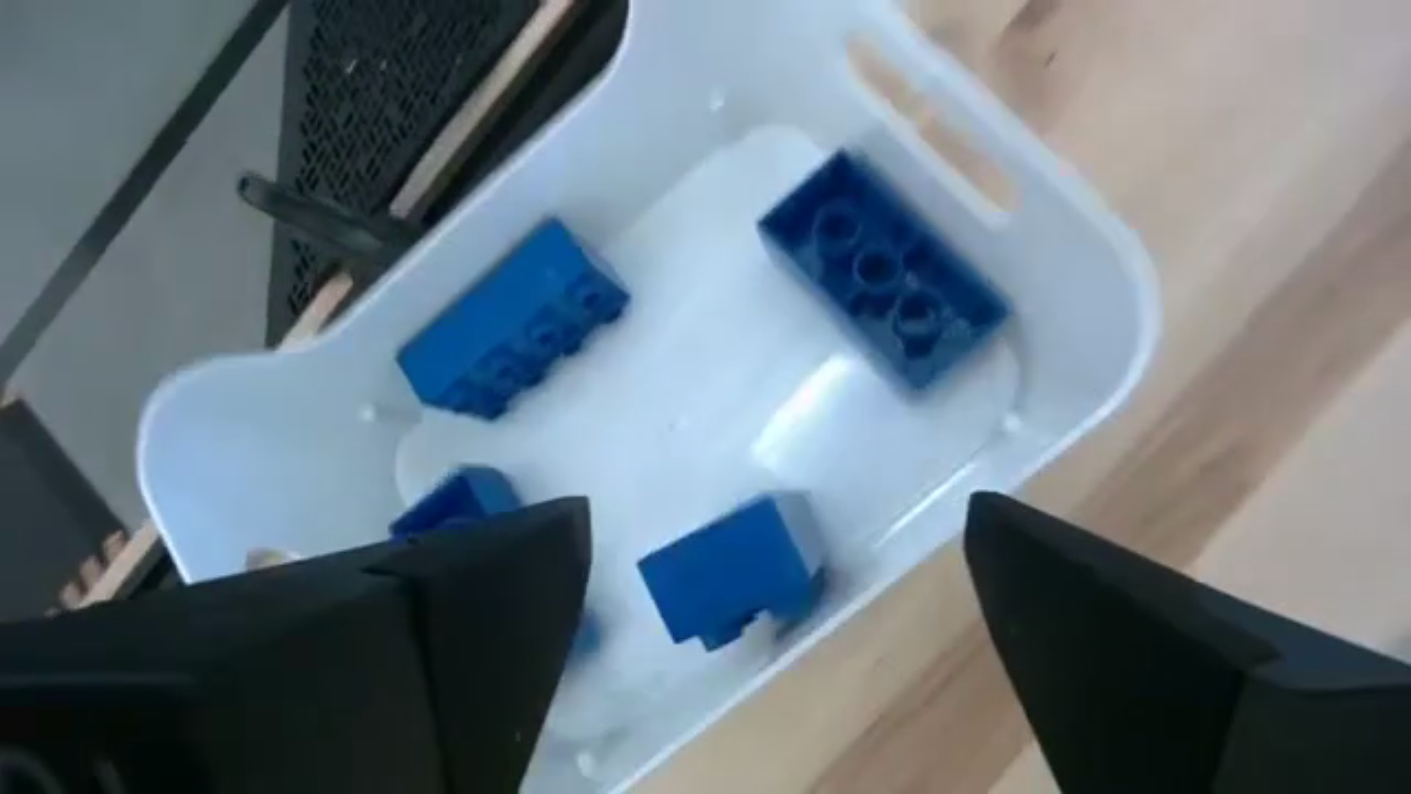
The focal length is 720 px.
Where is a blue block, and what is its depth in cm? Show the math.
Position in the image: (918, 305)
Endpoints: (799, 187), (966, 354)
Size in the image = √((966 − 799)² + (354 − 187)²) = 236 px
Actual size ≈ 6.1 cm
Distance from the camera = focal length × actual size / size in the image = 720 × 6.1 / 236 = 18.6 cm
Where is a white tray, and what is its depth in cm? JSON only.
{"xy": [722, 400], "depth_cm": 21.8}
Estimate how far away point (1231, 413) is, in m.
0.186
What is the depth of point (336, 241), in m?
0.230
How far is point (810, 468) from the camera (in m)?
0.208
